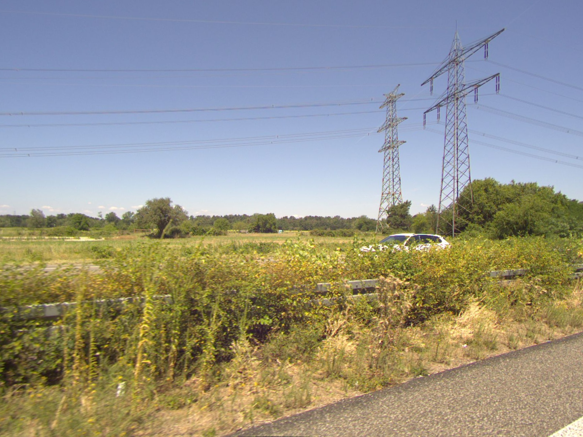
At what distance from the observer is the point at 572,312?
5.80 m

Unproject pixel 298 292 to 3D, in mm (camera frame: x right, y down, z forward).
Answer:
(79, 843, 4257)

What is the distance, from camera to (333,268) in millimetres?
4723

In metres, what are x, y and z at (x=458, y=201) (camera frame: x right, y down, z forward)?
(35.60, -3.56, 78.30)

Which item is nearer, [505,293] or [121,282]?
[121,282]

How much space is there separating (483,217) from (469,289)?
76.4 metres

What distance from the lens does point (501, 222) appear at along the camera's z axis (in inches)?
2428

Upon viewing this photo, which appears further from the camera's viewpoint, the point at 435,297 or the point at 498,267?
the point at 498,267

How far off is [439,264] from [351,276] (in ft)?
5.11

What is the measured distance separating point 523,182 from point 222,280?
86.1 meters

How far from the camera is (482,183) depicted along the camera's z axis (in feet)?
254

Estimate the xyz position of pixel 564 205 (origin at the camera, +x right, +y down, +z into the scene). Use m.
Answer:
(50.49, -2.34, 68.60)

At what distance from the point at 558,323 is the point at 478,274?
1.22 m

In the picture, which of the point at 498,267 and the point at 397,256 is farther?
the point at 498,267

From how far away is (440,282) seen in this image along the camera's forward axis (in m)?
5.77

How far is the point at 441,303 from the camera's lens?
5566mm

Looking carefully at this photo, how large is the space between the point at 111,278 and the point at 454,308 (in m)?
5.05

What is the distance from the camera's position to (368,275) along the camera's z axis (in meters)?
5.04

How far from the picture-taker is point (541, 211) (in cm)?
5867

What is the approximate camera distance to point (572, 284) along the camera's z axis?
8.10 meters

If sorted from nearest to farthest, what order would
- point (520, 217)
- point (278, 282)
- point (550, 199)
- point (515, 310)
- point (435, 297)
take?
1. point (278, 282)
2. point (435, 297)
3. point (515, 310)
4. point (520, 217)
5. point (550, 199)

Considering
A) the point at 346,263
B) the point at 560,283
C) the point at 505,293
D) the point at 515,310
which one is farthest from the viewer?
the point at 560,283

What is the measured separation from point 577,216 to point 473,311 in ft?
239
